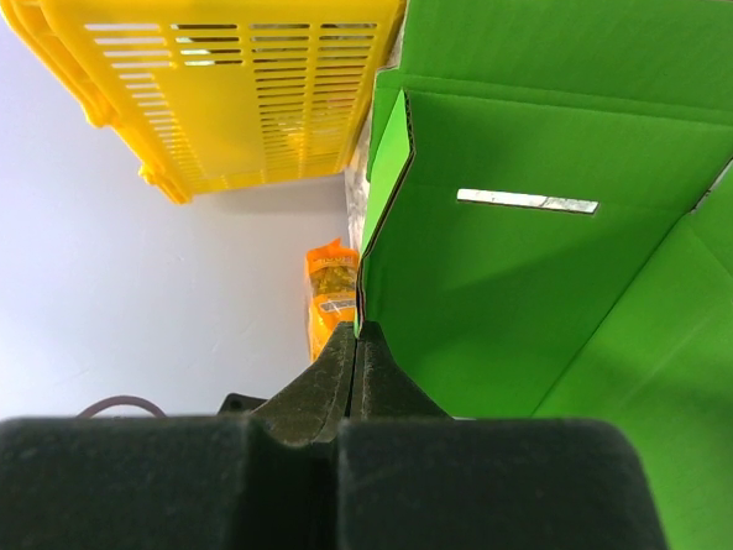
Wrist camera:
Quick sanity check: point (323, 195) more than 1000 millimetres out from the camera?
no

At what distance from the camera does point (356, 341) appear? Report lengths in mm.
about 125 millimetres

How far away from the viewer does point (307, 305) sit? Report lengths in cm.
about 68.0 centimetres

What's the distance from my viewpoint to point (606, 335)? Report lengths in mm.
about 144 millimetres

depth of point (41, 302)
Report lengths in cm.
about 68.7 centimetres

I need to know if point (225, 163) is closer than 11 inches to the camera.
no

